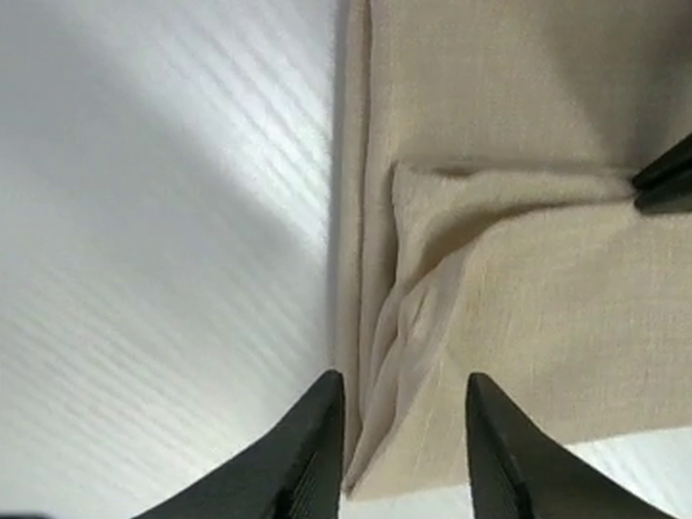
When you look at this picture and think about how far things are from the camera, which would you say is nearer, the point at <81, 191> or the point at <518, 496>? Answer in a sentence.
Between the point at <81, 191> and the point at <518, 496>, the one closer to the camera is the point at <518, 496>.
does the point at <218, 85> sit further than 4 in away from the lens
True or false?
true
Distance between the point at <416, 248> and the point at <81, 191> please
Answer in a sentence.
Taking depth into account, the point at <416, 248> and the point at <81, 191> are 3.4 in apart.
What's the straight distance from the point at <200, 516> over to the point at <518, 496>? Answer in a sentence.
From the point at <200, 516> to the point at <518, 496> it is 1.4 in.
Distance of the point at <200, 516> from the lens? Answer in a sentence.
The distance between the lens and the point at <200, 516> is 3.1 in.
